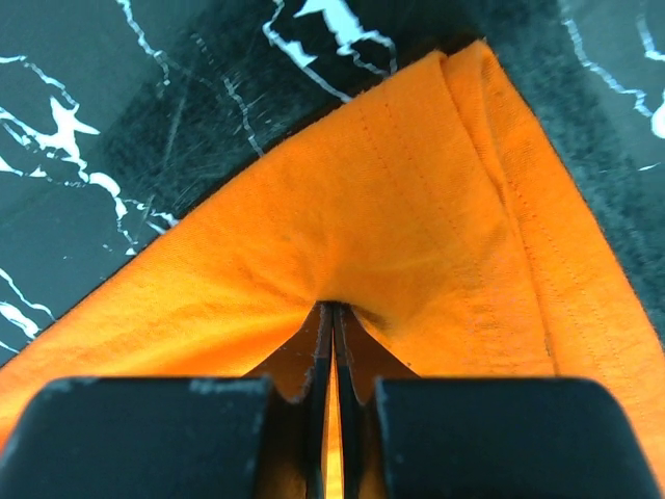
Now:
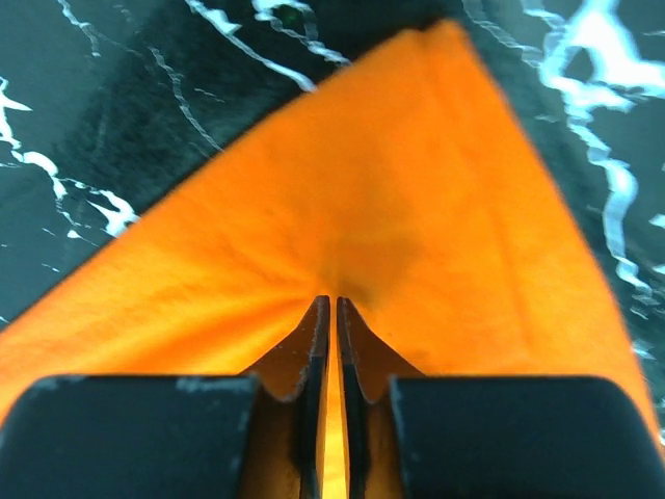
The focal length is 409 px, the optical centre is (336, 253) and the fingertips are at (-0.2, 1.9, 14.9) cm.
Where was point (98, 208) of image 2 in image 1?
[155, 228]
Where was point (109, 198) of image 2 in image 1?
[168, 220]
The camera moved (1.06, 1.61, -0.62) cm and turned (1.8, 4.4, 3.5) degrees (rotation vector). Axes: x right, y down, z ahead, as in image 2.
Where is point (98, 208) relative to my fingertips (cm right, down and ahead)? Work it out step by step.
Same point in image 1: (155, 228)
Lens distortion: small
With the camera's turn undone = (155, 228) rotated by (-1.8, -4.4, -3.5) degrees = (115, 253)
Parallax in y = 253 − 208 = 45 px
Pixels from centre = 253 − 253 = 0 px
Depth = (focal length × move down − pixels from centre × move ahead) ÷ parallax = (409 × 1.61 − 0 × (-0.62)) ÷ 45 = (658.49 − 0) ÷ 45 = 658.49 ÷ 45 = 14.6 cm
Right of the camera = (x − centre x) × depth ÷ focal length = (98 − 336) × 14.6 ÷ 409 = -8.5 cm
Down from the camera = (y − centre y) × depth ÷ focal length = (208 − 253) × 14.6 ÷ 409 = -1.6 cm
From the fingertips = (right, down, depth) − fingertips = (-8.5, -1.6, 14.6) − (-0.2, 1.9, 14.9) = (-8.3, -3.5, -0.3) cm
Between the fingers? no
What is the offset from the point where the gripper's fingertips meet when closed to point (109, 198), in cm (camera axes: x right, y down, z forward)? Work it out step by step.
Same point in image 1: (168, 220)
Lens distortion: small
With the camera's turn undone = (168, 220) rotated by (-1.8, -4.4, -3.5) degrees = (129, 244)
Parallax in y = 244 − 198 = 46 px
Pixels from centre = 244 − 253 = -9 px
Depth = (focal length × move down − pixels from centre × move ahead) ÷ parallax = (409 × 1.61 − (-9) × (-0.62)) ÷ 46 = (658.49 − 5.58) ÷ 46 = 652.91 ÷ 46 = 14.2 cm
Right of the camera = (x − centre x) × depth ÷ focal length = (109 − 336) × 14.2 ÷ 409 = -7.9 cm
Down from the camera = (y − centre y) × depth ÷ focal length = (198 − 253) × 14.2 ÷ 409 = -1.9 cm
From the fingertips = (right, down, depth) − fingertips = (-7.9, -1.9, 14.2) − (-0.2, 1.9, 14.9) = (-7.7, -3.8, -0.7) cm
Between the fingers? no
